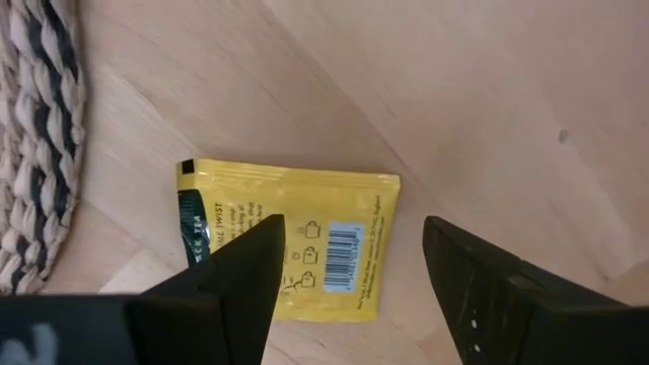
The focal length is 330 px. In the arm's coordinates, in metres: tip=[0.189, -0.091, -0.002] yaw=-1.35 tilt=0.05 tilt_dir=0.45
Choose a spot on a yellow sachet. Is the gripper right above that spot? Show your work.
Yellow sachet: pixel (335, 204)
Spot straight below the gripper: (351, 222)
Error right in the picture ≈ -0.006 m
Error up in the picture ≈ 0.007 m
Picture right, in the arm's axes = (cos(yaw), sin(yaw)) = (cos(-1.35), sin(-1.35)) = (0.219, -0.976)
Picture up, in the arm's axes = (-sin(yaw), cos(yaw)) = (0.976, 0.219)
Move = error right × picture right + error up × picture up = -0.006 × (0.219, -0.976) + 0.007 × (0.976, 0.219) = (0.006, 0.007) m
New position = tip + move = (0.189, -0.091) + (0.006, 0.007) = (0.195, -0.084) m
Length of the move = √(0.006² + 0.007²) = 0.009 m
Lined up (within 0.02 m)? 0.009 < 0.02, so yes
